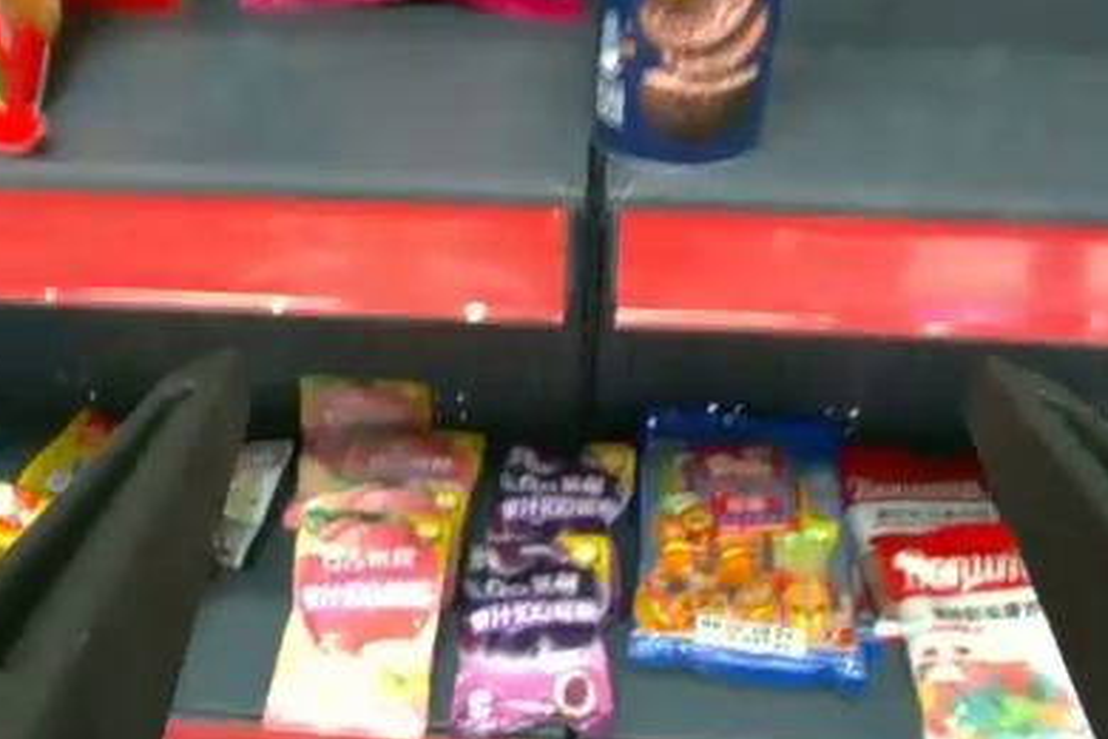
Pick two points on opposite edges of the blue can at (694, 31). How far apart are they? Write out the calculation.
Actual span: about 6.2 cm
Opposite edges: (598, 30), (777, 33)
Span in the image = sqrt((777 - 598)^2 + (33 - 30)^2) = 179 px
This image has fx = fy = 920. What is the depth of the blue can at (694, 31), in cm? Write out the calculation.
Depth = focal length * actual span / span in the image = 920 * 6.2 / 179 = 31.9 cm
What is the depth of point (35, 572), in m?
0.086
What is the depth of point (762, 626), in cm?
63.9
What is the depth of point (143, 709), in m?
0.092
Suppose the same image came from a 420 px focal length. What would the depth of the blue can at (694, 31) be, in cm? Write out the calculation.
Depth = focal length * actual span / span in the image = 420 * 6.2 / 179 = 14.5 cm
